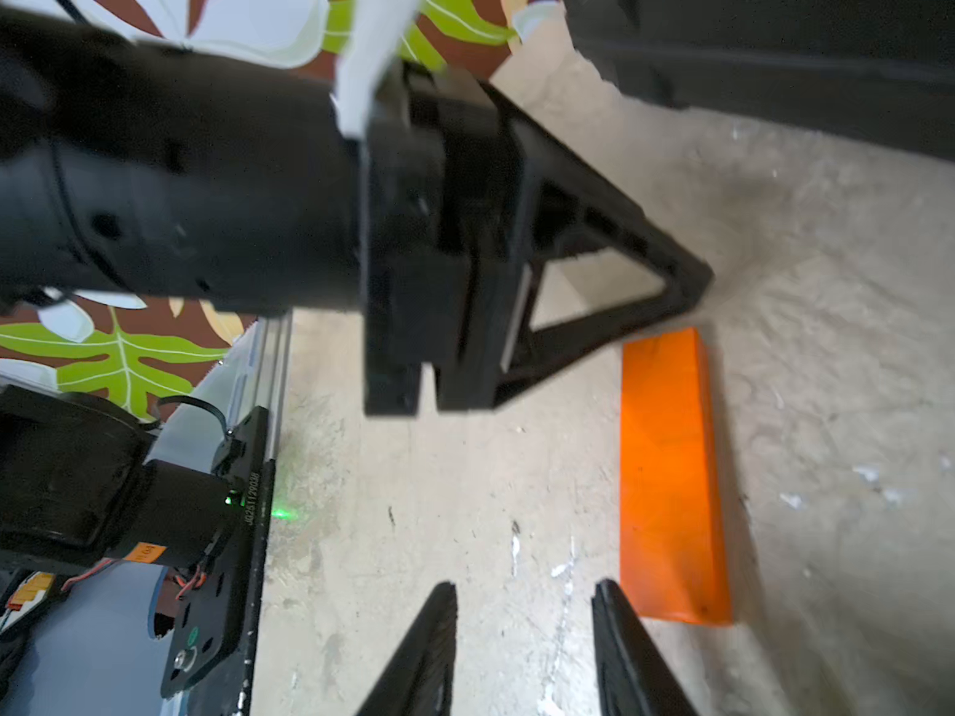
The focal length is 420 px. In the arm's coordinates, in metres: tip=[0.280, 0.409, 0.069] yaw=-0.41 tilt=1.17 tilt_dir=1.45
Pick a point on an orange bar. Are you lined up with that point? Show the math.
Orange bar: at (674, 577)
Going straight down, the gripper lands at: (623, 630)
Gap right in the picture ~ 0.024 m
Gap up in the picture ~ 0.010 m
Picture right, in the arm's axes = (cos(yaw), sin(yaw)) = (cos(-0.41), sin(-0.41)) = (0.917, -0.399)
Picture up, in the arm's axes = (-sin(yaw), cos(yaw)) = (0.399, 0.917)
Move = gap right * picture right + gap up * picture up = 0.024 * (0.917, -0.399) + 0.010 * (0.399, 0.917) = (0.026, 0.000) m
Target = tip + move = (0.280, 0.409) + (0.026, 0.000) = (0.306, 0.409) m
Distance to move = sqrt(0.026**2 + 0.000**2) = 0.026 m
Lined up (within 0.02 m)? 0.026 >= 0.02, so no
